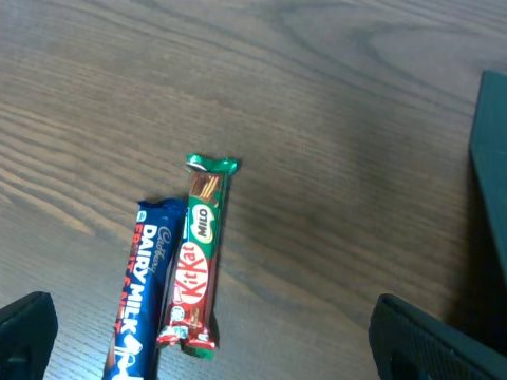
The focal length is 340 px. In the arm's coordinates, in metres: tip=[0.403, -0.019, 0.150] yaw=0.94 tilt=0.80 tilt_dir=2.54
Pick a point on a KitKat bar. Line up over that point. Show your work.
KitKat bar: at (184, 330)
Spot straight below the gripper: (214, 311)
Error right in the picture ~ -0.019 m
Error up in the picture ~ -0.013 m
Picture right, in the arm's axes = (cos(yaw), sin(yaw)) = (cos(0.94), sin(0.94)) = (0.590, 0.808)
Picture up, in the arm's axes = (-sin(yaw), cos(yaw)) = (-0.808, 0.590)
Move = error right * picture right + error up * picture up = -0.019 * (0.590, 0.808) + (-0.013) * (-0.808, 0.590) = (-0.001, -0.023) m
Goal = tip + move = (0.403, -0.019) + (-0.001, -0.023) = (0.402, -0.042) m
Length of the move = sqrt((-0.001)**2 + (-0.023)**2) = 0.023 m
Lined up before moving (within 0.02 m)? 0.023 >= 0.02, so no
